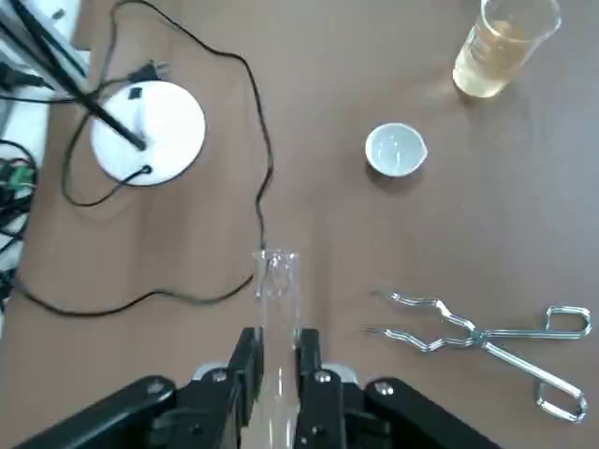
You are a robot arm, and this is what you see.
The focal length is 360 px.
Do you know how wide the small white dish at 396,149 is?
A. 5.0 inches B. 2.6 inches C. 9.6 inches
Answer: B
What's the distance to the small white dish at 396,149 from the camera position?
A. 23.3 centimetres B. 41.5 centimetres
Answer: B
